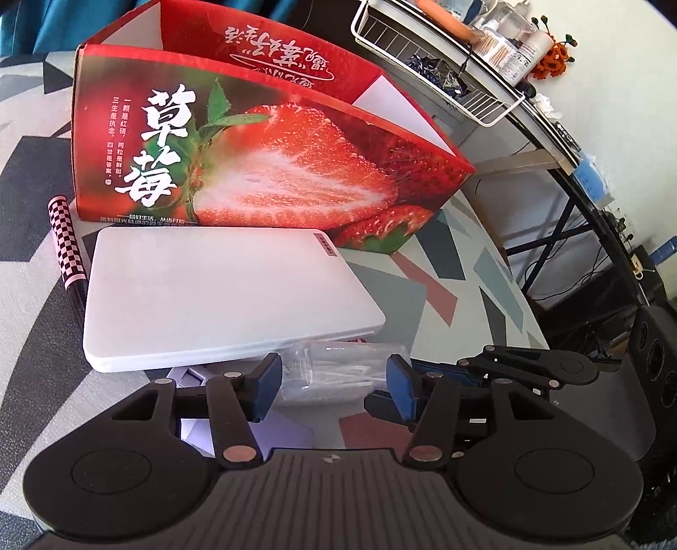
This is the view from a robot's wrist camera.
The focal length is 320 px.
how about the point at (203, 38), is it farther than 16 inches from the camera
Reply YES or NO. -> NO
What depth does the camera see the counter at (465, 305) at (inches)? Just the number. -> 13.9
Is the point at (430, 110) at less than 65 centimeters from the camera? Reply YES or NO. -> NO
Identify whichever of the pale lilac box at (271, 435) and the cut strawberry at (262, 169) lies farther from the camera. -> cut strawberry
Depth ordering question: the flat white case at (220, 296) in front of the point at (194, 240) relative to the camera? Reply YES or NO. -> YES
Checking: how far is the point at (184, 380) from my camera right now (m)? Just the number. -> 0.141
